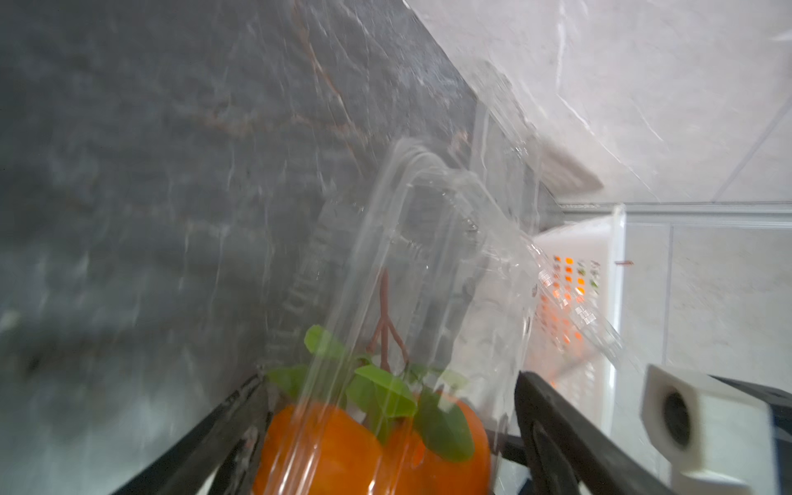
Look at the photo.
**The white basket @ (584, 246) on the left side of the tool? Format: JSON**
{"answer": false}

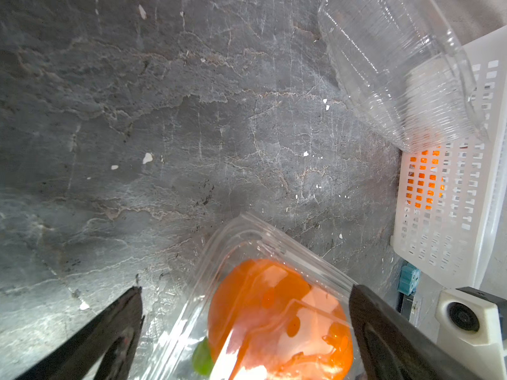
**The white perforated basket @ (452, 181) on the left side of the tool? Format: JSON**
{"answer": false}

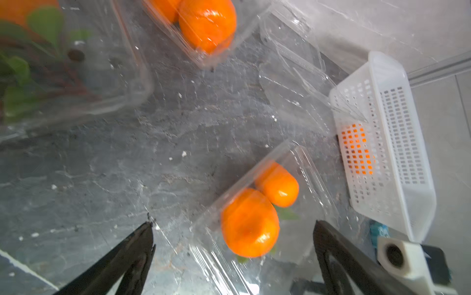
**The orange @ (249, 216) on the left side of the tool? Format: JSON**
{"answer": false}

